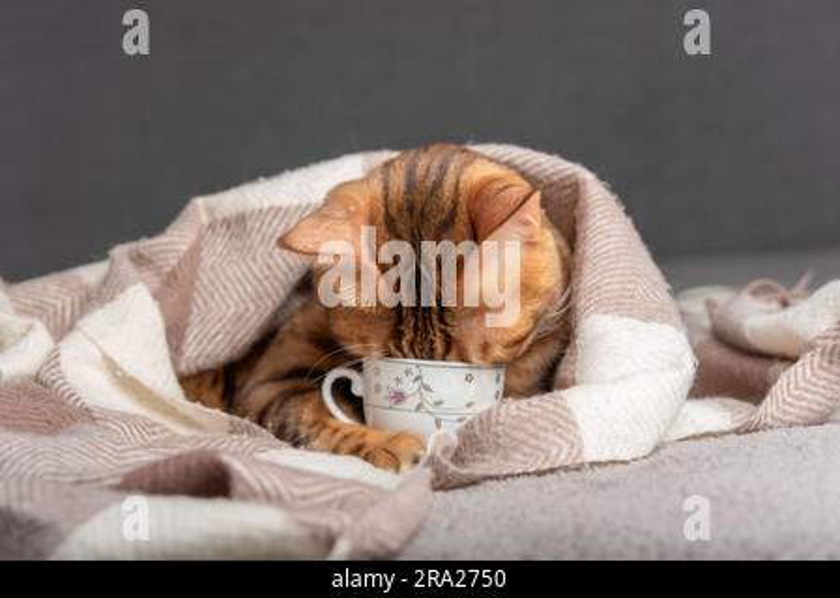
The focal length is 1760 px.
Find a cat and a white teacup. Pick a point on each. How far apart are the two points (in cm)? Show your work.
Cat: pixel (403, 331), depth ≈ 109.6 cm
White teacup: pixel (418, 393), depth ≈ 104.4 cm
Difference in the image plane ≈ 3.7 cm
Depth difference = 109.6 - 104.4 = 5.2 cm
Distance = sqrt(difference in the image plane^2 + depth difference^2) = sqrt(3.7^2 + 5.2^2) = 6.4 cm
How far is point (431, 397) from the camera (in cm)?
104.3
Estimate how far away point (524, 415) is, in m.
0.980
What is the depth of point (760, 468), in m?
0.951
